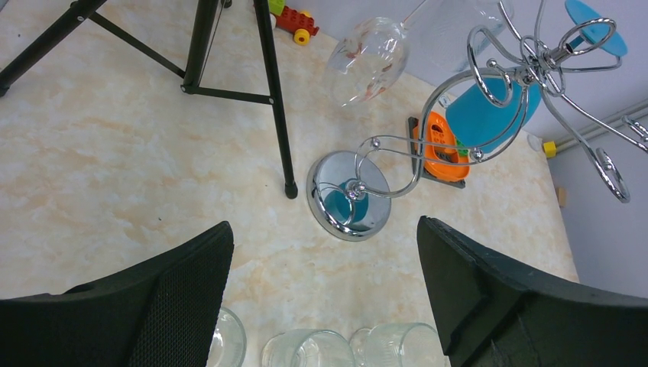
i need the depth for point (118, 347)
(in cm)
6.6 centimeters
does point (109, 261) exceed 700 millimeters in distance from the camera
no
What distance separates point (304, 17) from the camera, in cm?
59.2 centimeters
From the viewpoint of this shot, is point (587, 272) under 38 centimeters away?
no
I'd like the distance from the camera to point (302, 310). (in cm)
42.8 centimeters
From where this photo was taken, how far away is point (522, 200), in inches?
29.9 inches
